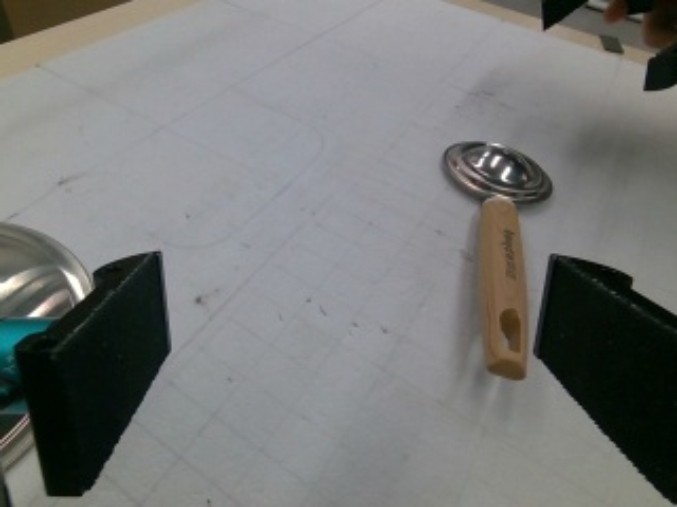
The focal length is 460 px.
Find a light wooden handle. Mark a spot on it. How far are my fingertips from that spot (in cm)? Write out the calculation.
Where the fingertips would meet: at (346, 283), depth ≈ 11.4 cm
Light wooden handle: at (504, 292), depth ≈ 21.0 cm
Forward = object depth - fingertip depth = 21.0 - 11.4 = 9.6 cm
Right of the fingertips ≈ 8.1 cm
Down from the fingertips ≈ 1.1 cm
Total distance = sqrt(forward^2 + right^2 + down^2) = sqrt(9.6^2 + 8.1^2 + 1.1^2) = 12.6 cm
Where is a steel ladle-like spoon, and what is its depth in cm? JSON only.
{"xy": [498, 174], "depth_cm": 30.4}
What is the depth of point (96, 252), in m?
0.234
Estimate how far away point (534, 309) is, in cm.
23.7
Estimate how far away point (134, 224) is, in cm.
24.9
